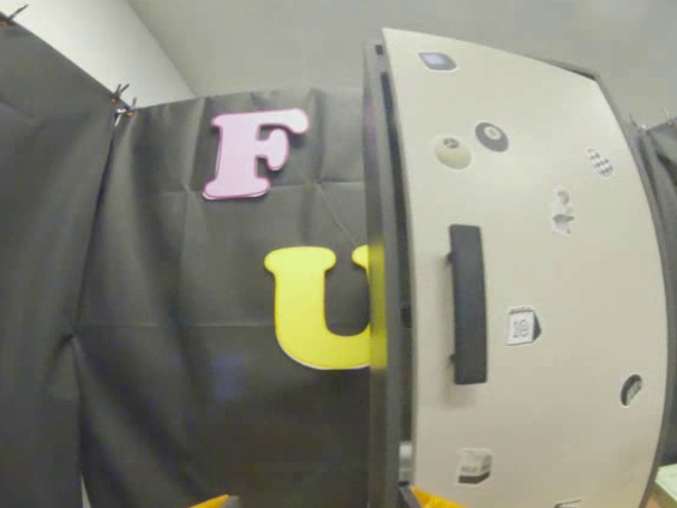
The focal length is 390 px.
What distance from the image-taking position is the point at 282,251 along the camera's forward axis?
0.975 m

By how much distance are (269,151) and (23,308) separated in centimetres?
84.8

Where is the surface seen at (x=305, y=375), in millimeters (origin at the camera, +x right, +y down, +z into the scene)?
(-78, 327, 861)

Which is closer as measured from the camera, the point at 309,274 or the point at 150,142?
the point at 309,274

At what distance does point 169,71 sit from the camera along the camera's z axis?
2.406m

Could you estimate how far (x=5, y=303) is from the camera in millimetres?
636

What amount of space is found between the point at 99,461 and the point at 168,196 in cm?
91.1

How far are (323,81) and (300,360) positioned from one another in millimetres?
2749

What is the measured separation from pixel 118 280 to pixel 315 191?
62.4 centimetres

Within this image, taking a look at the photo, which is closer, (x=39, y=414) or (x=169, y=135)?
(x=39, y=414)

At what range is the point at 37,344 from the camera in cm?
70.5

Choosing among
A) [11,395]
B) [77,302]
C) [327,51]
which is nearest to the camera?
[11,395]

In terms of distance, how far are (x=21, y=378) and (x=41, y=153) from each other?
0.700 m

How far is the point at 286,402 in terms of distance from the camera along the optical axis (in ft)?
2.753

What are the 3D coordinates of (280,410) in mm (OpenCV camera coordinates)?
(-139, 423, 833)

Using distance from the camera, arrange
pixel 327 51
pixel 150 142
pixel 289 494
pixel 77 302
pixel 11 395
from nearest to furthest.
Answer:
pixel 11 395, pixel 289 494, pixel 77 302, pixel 150 142, pixel 327 51

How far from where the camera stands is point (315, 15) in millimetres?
2095

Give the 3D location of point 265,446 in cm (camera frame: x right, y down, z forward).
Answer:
(-17.6, 52.9, 80.5)

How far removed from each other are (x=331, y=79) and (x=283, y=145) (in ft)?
6.976

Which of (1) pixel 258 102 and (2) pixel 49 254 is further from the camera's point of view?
(1) pixel 258 102

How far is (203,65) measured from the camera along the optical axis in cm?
257.3

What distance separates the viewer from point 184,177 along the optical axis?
1077 millimetres

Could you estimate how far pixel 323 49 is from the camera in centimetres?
246.3
